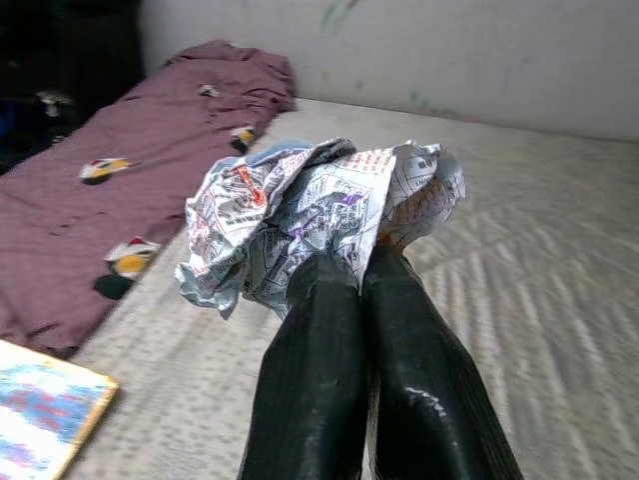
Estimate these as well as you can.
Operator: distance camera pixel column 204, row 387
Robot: approximately 49.0 centimeters
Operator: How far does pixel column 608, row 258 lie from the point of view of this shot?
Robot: approximately 75.9 centimeters
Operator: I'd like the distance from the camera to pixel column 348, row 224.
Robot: approximately 10.0 centimeters
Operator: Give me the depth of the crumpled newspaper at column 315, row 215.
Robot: approximately 10.9 centimeters
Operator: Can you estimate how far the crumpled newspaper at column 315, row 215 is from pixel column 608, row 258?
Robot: approximately 84.8 centimeters
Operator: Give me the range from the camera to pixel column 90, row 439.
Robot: approximately 43.4 centimeters
